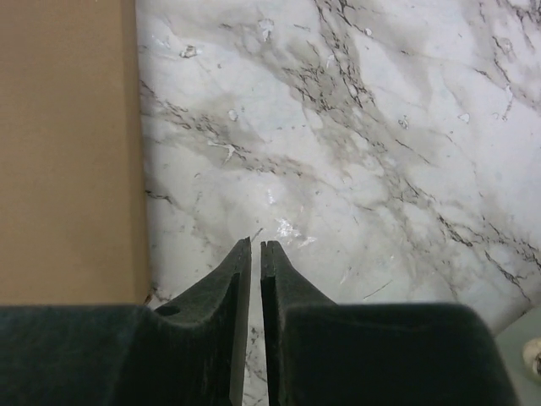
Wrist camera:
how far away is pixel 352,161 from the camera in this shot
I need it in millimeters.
The camera is 197 millimeters from pixel 352,161.
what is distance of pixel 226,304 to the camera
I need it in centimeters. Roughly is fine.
8 centimeters from the camera.
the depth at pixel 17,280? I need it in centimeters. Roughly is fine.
Estimated at 15 centimeters.
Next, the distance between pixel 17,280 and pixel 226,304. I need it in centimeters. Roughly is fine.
I'd say 12 centimeters.
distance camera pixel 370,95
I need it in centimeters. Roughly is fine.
About 20 centimeters.
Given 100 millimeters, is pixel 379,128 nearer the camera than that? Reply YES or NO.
NO
